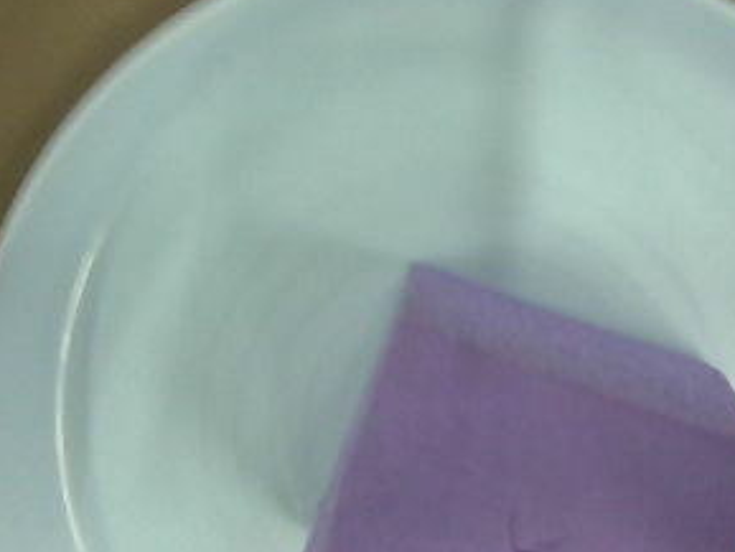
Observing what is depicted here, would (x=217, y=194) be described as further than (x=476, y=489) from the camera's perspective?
Yes

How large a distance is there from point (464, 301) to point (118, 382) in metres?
0.07

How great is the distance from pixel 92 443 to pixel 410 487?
0.09 metres

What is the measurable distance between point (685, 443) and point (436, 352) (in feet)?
0.12

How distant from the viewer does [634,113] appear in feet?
0.73

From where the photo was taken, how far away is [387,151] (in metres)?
0.23

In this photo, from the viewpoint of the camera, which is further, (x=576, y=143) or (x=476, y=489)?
(x=576, y=143)

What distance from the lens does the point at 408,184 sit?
229 millimetres

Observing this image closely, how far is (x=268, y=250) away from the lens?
23.3cm

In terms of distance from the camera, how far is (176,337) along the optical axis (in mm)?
236

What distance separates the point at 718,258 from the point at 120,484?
0.414ft

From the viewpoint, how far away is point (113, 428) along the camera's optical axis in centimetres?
24.0

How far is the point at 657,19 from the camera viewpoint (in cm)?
21.6

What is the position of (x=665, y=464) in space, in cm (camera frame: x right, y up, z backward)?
(4.3, -2.7, -17.3)

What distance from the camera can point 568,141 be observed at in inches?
8.83

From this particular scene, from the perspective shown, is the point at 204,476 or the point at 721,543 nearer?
the point at 721,543

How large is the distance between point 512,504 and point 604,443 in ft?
0.05

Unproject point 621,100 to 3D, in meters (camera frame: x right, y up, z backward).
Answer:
(0.048, 0.033, -0.222)

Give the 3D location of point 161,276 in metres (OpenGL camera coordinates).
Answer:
(-0.041, 0.000, -0.234)

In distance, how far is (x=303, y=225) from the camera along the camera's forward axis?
0.761 feet
